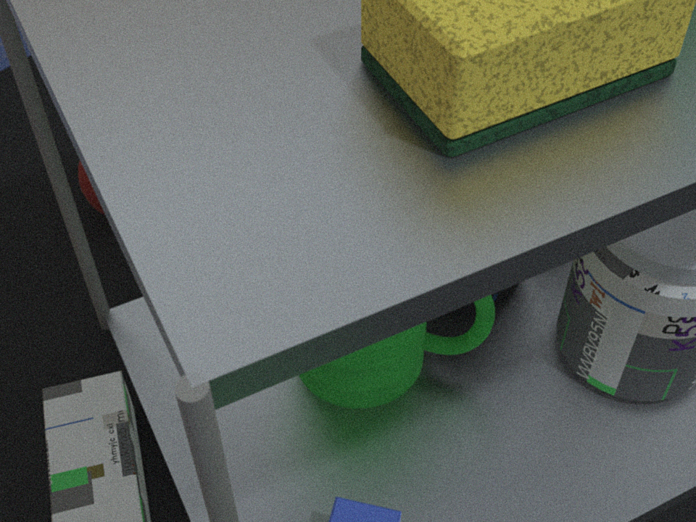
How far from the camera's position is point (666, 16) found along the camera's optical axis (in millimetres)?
277

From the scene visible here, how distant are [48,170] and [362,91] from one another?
0.24 metres

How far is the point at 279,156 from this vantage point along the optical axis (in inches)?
10.89

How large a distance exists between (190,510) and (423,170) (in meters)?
0.29

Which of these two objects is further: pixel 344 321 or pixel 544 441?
pixel 544 441

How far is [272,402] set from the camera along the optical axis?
20.93 inches

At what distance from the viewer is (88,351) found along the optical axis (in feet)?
1.88

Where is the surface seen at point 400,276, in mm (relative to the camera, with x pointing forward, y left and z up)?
(245, -14, -4)

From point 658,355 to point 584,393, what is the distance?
0.06m

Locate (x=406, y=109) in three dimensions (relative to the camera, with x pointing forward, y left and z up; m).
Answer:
(0.288, -0.018, 0.047)

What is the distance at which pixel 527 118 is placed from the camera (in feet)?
0.92

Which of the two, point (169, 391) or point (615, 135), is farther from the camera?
point (169, 391)

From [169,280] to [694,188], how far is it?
6.02 inches

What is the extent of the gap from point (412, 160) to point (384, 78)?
0.114ft

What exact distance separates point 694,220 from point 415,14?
0.26 m

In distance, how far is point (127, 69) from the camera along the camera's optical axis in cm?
30.5

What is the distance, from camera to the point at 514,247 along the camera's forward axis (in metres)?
0.25

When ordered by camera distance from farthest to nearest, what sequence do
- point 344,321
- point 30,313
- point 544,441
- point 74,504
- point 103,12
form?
1. point 30,313
2. point 544,441
3. point 74,504
4. point 103,12
5. point 344,321

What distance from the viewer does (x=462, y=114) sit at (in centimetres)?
26.3

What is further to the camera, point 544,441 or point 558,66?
point 544,441

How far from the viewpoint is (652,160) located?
0.27m

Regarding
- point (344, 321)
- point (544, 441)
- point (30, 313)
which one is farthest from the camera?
point (30, 313)

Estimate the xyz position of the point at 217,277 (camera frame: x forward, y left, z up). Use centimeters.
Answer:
(24.5, 3.5, -0.4)
